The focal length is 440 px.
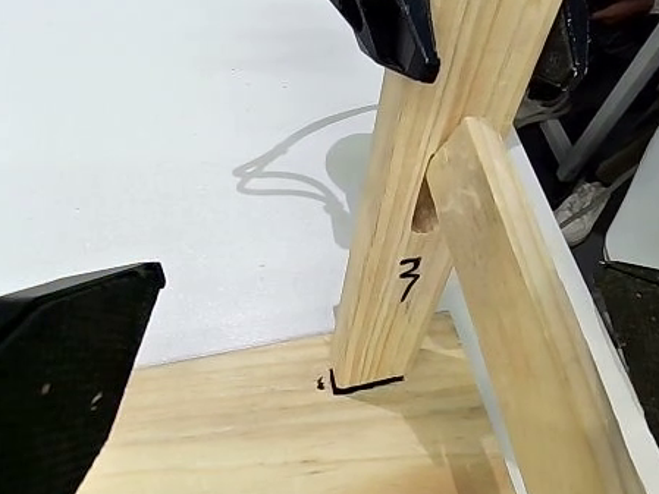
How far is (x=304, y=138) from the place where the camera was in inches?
12.46

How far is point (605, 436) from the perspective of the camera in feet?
0.27

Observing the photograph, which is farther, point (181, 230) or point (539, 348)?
point (181, 230)

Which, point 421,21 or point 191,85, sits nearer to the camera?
point 421,21

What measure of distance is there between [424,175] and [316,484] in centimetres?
15.0

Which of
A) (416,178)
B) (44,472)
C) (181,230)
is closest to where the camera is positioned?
(44,472)

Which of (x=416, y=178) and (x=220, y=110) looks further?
(x=220, y=110)

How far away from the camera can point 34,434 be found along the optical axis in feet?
0.23

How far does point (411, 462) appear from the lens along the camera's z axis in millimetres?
210

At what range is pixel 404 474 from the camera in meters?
0.21

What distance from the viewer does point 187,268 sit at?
0.26 meters

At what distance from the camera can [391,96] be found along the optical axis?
0.13 meters

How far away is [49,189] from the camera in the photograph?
282 millimetres

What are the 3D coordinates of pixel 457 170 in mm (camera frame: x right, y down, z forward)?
(36, -22, 122)

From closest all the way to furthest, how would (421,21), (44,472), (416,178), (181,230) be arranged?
(44,472) < (421,21) < (416,178) < (181,230)

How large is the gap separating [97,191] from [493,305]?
254mm

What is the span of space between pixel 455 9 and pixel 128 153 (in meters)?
0.25

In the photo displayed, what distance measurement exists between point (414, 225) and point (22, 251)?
0.722 ft

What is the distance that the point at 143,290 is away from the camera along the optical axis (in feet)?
0.32

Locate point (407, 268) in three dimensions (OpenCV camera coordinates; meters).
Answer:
(0.030, 0.009, 0.170)

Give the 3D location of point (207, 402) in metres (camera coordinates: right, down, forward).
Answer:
(-0.057, 0.074, 0.221)

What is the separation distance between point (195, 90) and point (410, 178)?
0.818ft

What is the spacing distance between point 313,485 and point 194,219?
160 mm
